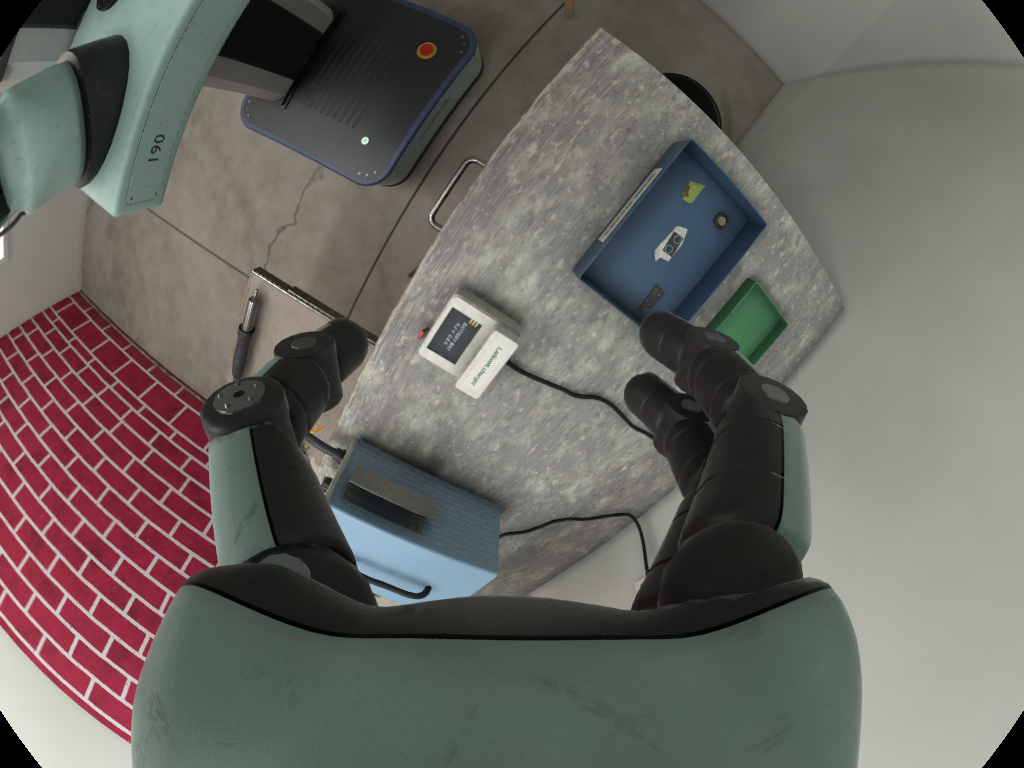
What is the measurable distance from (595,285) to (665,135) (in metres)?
0.189

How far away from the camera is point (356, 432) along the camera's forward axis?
491 millimetres

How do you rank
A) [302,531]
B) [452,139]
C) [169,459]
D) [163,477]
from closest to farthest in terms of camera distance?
[302,531] → [452,139] → [163,477] → [169,459]

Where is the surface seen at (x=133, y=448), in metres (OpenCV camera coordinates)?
(-1.599, 0.272, 0.932)

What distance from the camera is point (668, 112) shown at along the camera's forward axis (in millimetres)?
286

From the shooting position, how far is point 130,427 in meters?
0.969

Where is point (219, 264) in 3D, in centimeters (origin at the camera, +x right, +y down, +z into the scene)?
(-115.2, -47.0, 106.4)

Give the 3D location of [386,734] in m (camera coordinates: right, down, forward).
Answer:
(-0.009, 0.026, 0.017)

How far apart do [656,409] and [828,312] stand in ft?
1.602

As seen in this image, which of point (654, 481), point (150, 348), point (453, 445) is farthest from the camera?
point (150, 348)

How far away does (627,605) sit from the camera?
19.32 inches

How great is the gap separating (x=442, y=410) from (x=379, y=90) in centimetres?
78.2

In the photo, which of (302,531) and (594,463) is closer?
(302,531)

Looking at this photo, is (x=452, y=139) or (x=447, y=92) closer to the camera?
(x=447, y=92)

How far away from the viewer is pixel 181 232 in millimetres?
976

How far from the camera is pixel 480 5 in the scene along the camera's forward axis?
676 millimetres

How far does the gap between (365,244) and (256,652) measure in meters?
1.239

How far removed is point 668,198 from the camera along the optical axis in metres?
0.334

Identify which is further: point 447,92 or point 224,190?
point 224,190

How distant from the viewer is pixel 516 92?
0.839 meters

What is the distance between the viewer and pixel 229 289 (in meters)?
1.118

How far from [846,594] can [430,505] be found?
503 mm

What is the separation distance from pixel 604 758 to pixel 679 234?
16.75 inches
